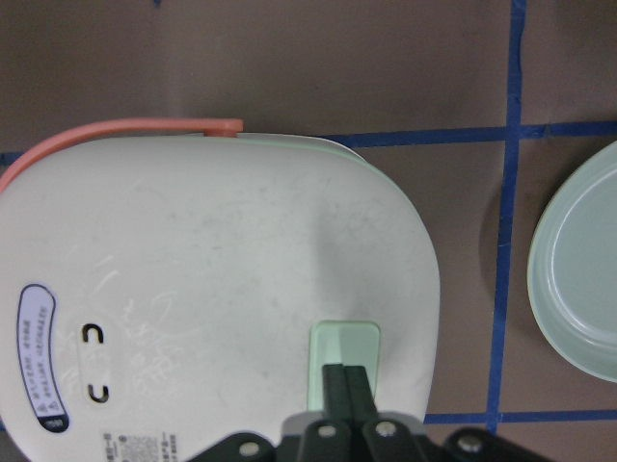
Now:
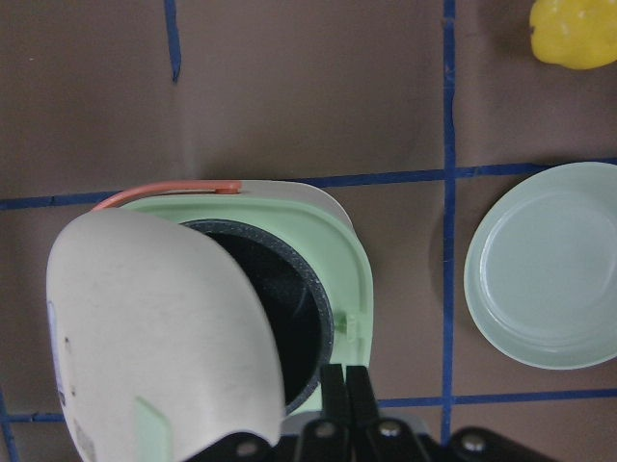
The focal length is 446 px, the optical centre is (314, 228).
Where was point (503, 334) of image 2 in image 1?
[571, 339]
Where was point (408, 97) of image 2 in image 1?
[463, 30]
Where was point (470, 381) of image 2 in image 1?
[522, 395]
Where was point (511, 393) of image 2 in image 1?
[571, 410]
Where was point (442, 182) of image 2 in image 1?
[502, 144]
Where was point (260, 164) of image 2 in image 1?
[268, 116]
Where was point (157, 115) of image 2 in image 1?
[135, 49]
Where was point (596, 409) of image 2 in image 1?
out of view
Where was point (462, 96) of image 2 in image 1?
[534, 30]
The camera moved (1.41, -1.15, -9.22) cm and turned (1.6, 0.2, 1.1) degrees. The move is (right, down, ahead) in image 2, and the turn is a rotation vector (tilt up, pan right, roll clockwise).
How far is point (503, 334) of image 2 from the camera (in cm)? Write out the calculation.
Match in image 1: (571, 339)
Lens distortion: small
Without the rotation = (571, 339) rotated by (-1.6, -0.2, -1.1) degrees = (573, 347)
Parallax in x = 573 - 503 = 70 px
Pixels from centre = 573 - 314 = 259 px
Depth = (focal length * move right - pixels from centre * move ahead) / parallax = (446 * 1.41 - 259 * (-9.22)) / 70 = (628.86 - (-2387.98)) / 70 = 3016.84 / 70 = 43.1 cm
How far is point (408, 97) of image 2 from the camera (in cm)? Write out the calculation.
Match in image 1: (463, 30)
Lens distortion: small
Without the rotation = (463, 30) rotated by (-1.6, -0.2, -1.1) degrees = (456, 42)
Parallax in y = 42 - 97 = -55 px
Pixels from centre = 42 - 228 = -186 px
Depth = (focal length * move down - pixels from centre * move ahead) / parallax = (446 * (-1.15) - (-186) * (-9.22)) / (-55) = (-512.9 - 1714.92) / (-55) = -2227.82 / (-55) = 40.5 cm
